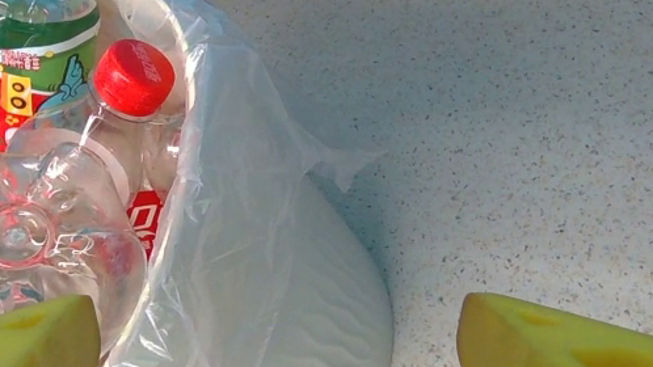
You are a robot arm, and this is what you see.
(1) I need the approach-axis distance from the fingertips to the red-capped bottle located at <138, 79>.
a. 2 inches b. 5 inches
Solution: b
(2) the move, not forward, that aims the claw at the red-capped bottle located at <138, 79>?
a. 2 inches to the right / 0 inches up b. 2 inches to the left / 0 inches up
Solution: b
